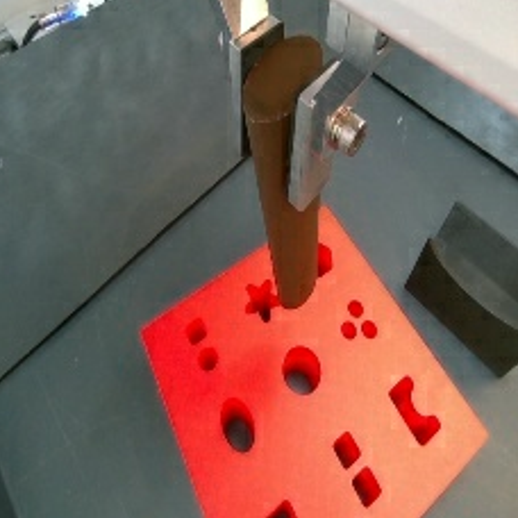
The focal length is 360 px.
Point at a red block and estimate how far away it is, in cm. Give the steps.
Pixel: (335, 405)
Edges: (194, 480), (415, 331)
Apparent size = √((415 − 194)² + (480 − 331)²) = 267 px
Actual size ≈ 22.5 cm
Distance from the camera = focal length × actual size ÷ apparent size = 360 × 22.5 ÷ 267 = 30.3 cm
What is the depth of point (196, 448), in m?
0.30
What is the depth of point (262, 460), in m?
0.29
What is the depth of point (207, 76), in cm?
47.3
